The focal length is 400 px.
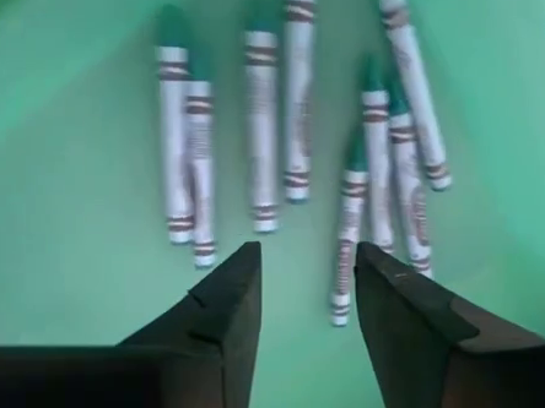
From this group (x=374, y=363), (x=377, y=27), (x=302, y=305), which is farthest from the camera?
(x=302, y=305)

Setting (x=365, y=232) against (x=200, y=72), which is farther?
(x=365, y=232)

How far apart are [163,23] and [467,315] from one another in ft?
0.430

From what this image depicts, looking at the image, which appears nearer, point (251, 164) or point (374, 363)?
point (374, 363)

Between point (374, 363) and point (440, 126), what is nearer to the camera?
point (374, 363)

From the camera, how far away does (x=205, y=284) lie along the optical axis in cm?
7.8

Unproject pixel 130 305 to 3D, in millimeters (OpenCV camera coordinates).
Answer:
(-66, 48, 189)

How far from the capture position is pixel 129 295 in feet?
0.612

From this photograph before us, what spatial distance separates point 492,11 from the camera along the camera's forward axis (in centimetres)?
13.9

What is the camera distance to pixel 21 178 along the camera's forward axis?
0.539 ft

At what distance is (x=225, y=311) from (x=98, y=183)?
11.9 cm

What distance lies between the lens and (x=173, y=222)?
0.161 meters

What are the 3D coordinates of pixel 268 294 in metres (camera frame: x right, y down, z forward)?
(-0.002, 0.042, 0.185)

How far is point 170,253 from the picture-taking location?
177mm

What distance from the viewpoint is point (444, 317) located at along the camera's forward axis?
0.220 feet

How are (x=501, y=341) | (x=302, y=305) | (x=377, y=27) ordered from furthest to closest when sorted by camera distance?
1. (x=302, y=305)
2. (x=377, y=27)
3. (x=501, y=341)

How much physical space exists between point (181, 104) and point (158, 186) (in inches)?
1.47

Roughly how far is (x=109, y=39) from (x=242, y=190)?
7.4cm

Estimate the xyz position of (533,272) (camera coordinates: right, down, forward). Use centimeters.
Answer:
(11.9, 3.1, 17.9)

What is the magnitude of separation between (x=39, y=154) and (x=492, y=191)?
186 millimetres

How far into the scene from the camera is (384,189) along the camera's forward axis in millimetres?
159

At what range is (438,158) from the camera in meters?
0.153
